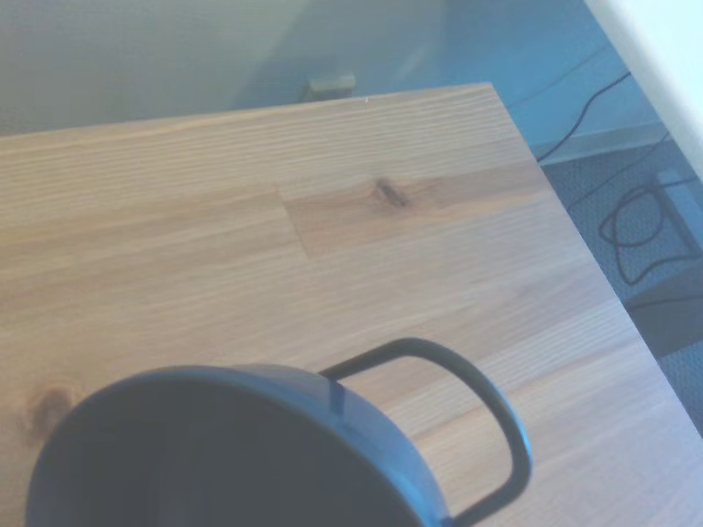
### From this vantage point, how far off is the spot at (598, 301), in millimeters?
385 mm

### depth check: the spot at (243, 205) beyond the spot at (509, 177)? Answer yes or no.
no

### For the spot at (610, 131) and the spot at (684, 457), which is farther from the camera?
the spot at (610, 131)

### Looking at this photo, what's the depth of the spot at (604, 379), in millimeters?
360 mm

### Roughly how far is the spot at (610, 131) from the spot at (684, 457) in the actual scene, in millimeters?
1294 mm

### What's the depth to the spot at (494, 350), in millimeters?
338 mm

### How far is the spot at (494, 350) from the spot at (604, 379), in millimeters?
68 mm

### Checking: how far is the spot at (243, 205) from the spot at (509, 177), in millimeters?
171 mm

